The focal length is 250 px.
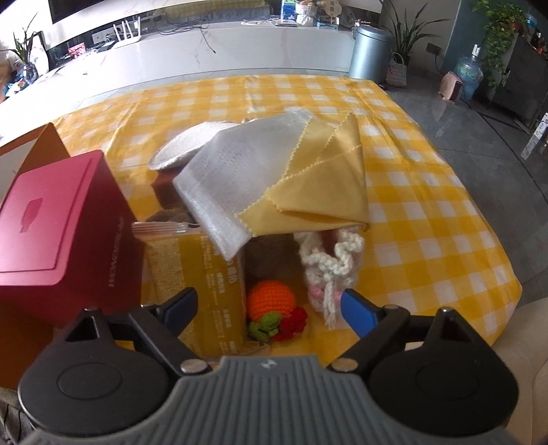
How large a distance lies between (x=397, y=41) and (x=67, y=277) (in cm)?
217.8

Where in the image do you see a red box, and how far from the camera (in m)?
(58, 233), 0.124 m

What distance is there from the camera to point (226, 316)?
176 mm

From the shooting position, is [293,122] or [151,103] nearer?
[293,122]

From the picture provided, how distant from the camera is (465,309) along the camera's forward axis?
220 mm

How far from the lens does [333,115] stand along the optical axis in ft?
1.312

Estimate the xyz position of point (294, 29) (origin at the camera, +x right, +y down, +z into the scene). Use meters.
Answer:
(0.148, -1.256, 1.236)

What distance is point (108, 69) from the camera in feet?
3.920

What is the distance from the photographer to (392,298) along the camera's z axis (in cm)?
23.2

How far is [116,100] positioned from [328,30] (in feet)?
4.840

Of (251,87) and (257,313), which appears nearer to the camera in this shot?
(257,313)

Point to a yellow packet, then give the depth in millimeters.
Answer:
[206, 281], 172 millimeters

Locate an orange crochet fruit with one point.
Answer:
(271, 301)

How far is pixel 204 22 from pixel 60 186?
5.949 feet

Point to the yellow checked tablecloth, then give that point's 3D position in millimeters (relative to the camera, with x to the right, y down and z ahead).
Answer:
(428, 212), at (209, -25, 293)

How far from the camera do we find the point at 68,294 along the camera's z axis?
0.119 meters

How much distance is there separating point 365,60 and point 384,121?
50.13 inches

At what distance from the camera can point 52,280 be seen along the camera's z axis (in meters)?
0.107

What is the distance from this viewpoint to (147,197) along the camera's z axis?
28.7 cm

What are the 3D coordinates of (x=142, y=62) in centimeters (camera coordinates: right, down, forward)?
(-82.2, -108.5, 124.1)

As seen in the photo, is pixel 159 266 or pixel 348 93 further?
pixel 348 93
